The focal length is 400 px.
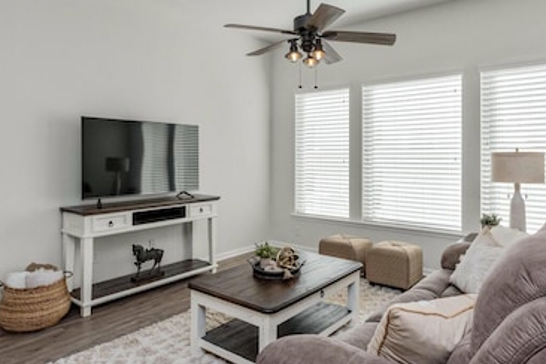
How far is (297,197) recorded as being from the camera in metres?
5.62

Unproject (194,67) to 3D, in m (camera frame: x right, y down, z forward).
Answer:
(-0.92, -1.37, 4.85)

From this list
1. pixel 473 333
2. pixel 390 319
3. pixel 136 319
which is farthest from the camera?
pixel 136 319

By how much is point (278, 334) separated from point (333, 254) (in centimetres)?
175

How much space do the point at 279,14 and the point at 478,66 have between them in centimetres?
223

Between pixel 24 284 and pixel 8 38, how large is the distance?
2.01 meters

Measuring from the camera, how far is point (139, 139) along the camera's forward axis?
413 centimetres

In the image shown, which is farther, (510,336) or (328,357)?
(328,357)

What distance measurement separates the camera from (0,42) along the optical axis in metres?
3.41

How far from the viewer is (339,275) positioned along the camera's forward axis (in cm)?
286

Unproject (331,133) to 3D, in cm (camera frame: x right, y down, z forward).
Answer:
(79, -64, 520)

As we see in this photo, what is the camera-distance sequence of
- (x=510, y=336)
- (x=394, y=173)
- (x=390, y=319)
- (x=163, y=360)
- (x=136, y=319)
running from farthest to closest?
(x=394, y=173), (x=136, y=319), (x=163, y=360), (x=390, y=319), (x=510, y=336)

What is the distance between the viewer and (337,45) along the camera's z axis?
5000 millimetres

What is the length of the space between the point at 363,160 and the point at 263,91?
1.82 metres

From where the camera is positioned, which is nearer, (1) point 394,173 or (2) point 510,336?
(2) point 510,336

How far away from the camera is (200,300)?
2.72m

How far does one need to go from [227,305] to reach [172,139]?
2398 millimetres

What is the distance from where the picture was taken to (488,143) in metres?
3.88

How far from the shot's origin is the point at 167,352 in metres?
2.84

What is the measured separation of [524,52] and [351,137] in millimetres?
2060

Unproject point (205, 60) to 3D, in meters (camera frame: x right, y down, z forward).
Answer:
(-0.81, -1.50, 4.96)

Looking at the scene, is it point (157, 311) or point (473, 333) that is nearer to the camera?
point (473, 333)

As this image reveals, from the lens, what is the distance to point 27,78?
11.7 feet
